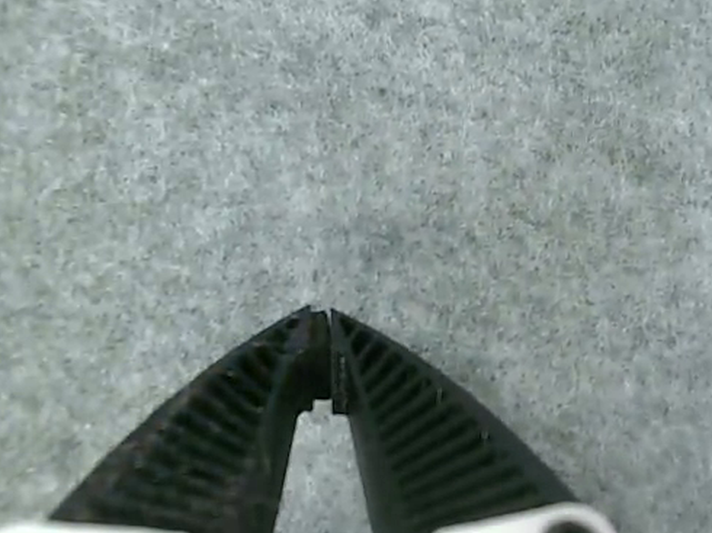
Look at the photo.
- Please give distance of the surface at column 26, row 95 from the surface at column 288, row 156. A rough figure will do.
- ~56mm
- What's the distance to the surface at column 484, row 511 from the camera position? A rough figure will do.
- The camera is 85mm from the surface at column 484, row 511.
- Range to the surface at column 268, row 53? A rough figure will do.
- I'd estimate 151mm.
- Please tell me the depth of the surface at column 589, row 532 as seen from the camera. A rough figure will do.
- That's 79mm.
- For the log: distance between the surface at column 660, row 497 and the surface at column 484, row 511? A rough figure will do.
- 106mm or so.
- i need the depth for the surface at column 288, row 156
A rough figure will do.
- About 151mm.
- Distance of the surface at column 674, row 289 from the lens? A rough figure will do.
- Approximately 170mm.
